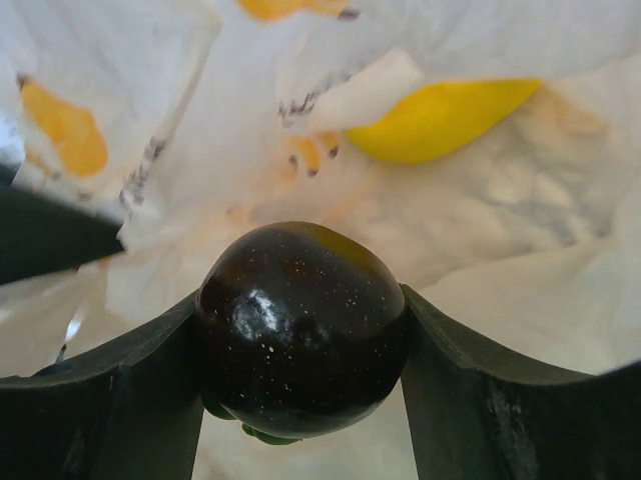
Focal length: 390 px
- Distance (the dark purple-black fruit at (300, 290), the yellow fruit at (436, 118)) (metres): 0.152
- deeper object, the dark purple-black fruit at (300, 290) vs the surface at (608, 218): surface at (608, 218)
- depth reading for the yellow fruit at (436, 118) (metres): 0.214
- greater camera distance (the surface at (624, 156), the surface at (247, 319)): surface at (624, 156)
